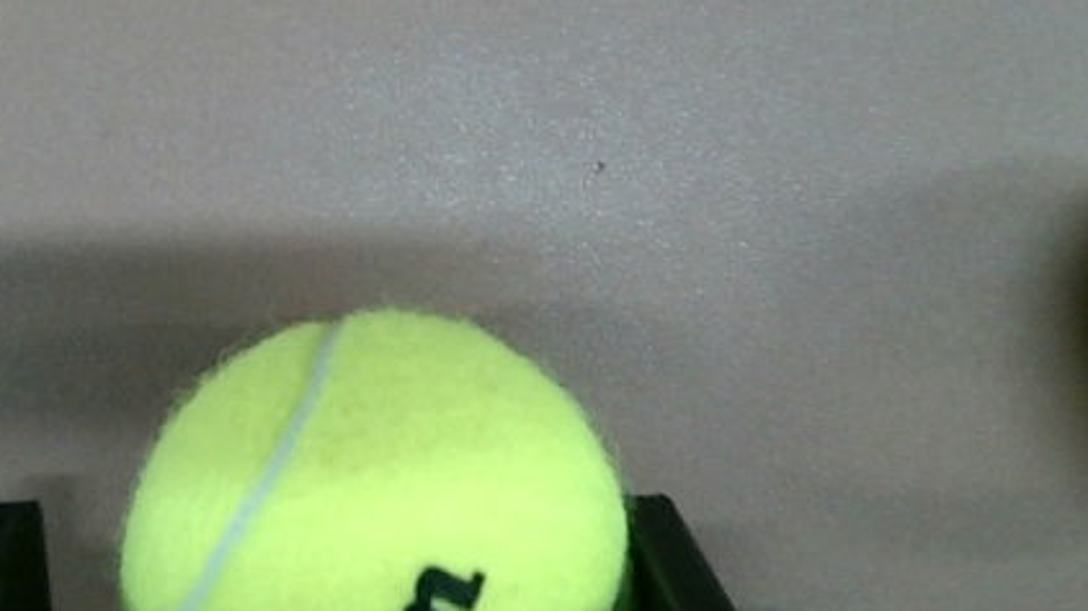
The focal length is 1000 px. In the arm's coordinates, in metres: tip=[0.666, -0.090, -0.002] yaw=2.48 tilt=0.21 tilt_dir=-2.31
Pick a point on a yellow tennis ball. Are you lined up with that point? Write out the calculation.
Yellow tennis ball: pixel (375, 545)
Going straight down, the gripper lands at: (334, 527)
Offset right in the picture ~ 0.007 m
Offset up in the picture ~ 0.013 m
Picture right, in the arm's axes = (cos(yaw), sin(yaw)) = (cos(2.48), sin(2.48)) = (-0.789, 0.614)
Picture up, in the arm's axes = (-sin(yaw), cos(yaw)) = (-0.614, -0.789)
Move = offset right * picture right + offset up * picture up = 0.007 * (-0.789, 0.614) + 0.013 * (-0.614, -0.789) = (-0.014, -0.006) m
Target = tip + move = (0.666, -0.090) + (-0.014, -0.006) = (0.652, -0.096) m
Length of the move = sqrt((-0.014)**2 + (-0.006)**2) = 0.015 m
Lined up (within 0.02 m)? 0.015 < 0.02, so yes
